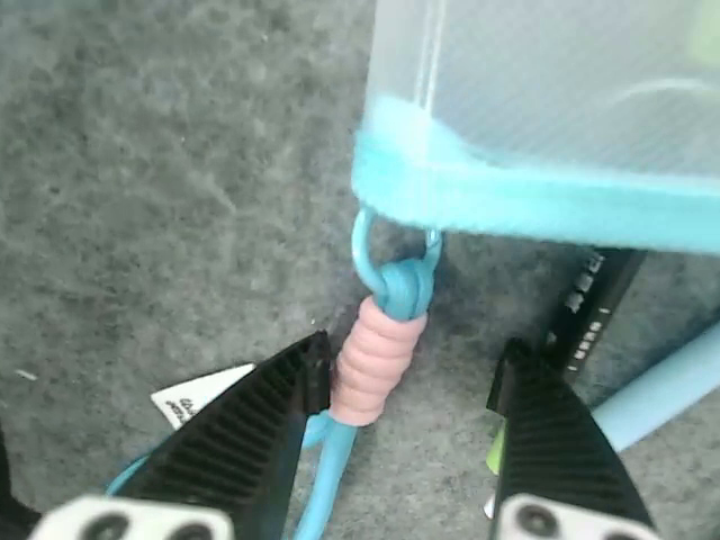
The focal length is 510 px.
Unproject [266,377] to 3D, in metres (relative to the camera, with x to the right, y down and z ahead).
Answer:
(-0.022, 0.023, 0.107)

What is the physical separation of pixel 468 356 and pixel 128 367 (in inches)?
3.31

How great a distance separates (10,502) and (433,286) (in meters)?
0.140

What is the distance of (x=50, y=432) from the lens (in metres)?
0.136

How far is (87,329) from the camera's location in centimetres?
12.2

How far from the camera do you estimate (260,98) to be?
9.9cm

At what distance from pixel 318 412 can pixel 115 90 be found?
0.257 feet

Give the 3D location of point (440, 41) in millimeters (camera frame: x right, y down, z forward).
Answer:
(13, -43, 94)

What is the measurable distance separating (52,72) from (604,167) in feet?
0.361

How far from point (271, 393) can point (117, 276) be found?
1.82 inches

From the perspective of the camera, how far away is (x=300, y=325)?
0.121 m

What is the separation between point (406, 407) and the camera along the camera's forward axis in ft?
0.429

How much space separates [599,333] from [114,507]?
96mm

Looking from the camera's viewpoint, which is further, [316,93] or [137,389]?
[137,389]

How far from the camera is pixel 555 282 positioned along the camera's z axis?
0.114 meters

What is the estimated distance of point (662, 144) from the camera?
0.101 meters

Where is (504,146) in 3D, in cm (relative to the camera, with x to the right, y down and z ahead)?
(2.7, -2.5, 10.2)

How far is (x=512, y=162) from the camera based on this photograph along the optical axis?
0.103 meters

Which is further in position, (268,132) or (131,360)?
(131,360)

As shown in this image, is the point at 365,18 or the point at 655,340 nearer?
the point at 365,18

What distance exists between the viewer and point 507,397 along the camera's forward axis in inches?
4.20
